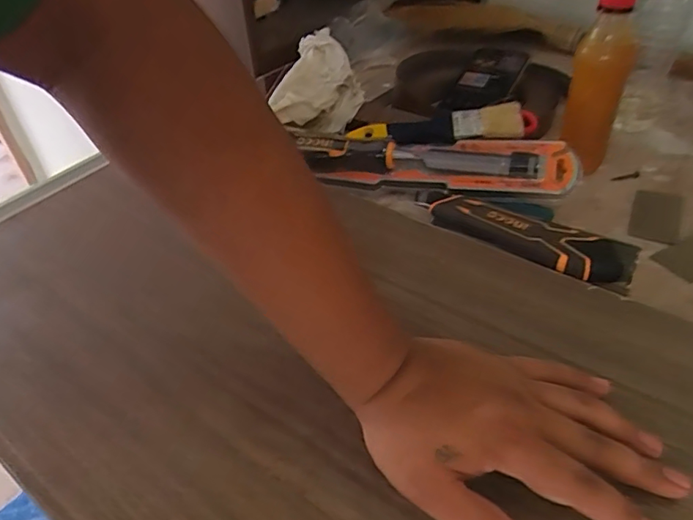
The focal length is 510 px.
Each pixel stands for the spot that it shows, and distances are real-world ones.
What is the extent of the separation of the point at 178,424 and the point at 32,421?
3.90 inches

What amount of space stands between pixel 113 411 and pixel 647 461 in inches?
12.58

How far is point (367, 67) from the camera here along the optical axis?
81.6 centimetres

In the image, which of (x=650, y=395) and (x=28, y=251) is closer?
(x=650, y=395)

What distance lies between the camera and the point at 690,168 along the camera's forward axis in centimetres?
56.3

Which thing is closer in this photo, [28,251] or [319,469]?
[319,469]

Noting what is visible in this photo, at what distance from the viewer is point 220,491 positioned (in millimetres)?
294

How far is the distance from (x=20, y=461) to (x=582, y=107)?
57.7 centimetres

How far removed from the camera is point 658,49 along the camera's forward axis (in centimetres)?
59.1

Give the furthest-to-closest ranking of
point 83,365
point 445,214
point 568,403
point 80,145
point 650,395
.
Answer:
point 80,145
point 445,214
point 83,365
point 650,395
point 568,403

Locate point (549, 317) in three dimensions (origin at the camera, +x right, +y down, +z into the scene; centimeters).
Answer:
(14.4, 4.1, 36.3)

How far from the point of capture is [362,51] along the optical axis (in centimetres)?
82.2

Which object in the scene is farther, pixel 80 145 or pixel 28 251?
pixel 80 145

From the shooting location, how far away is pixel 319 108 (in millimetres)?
570

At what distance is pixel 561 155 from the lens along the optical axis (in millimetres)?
505

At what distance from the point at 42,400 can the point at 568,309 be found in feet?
1.221

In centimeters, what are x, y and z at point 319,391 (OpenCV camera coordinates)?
(-1.8, 8.6, 33.4)

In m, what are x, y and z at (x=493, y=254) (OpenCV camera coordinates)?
(0.122, -0.005, 0.423)

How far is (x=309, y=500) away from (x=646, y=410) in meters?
0.210

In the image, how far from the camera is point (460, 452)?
262 mm

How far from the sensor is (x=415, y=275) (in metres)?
0.411

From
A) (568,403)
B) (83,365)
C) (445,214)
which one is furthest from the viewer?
(445,214)

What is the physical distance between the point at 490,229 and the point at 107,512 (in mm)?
349
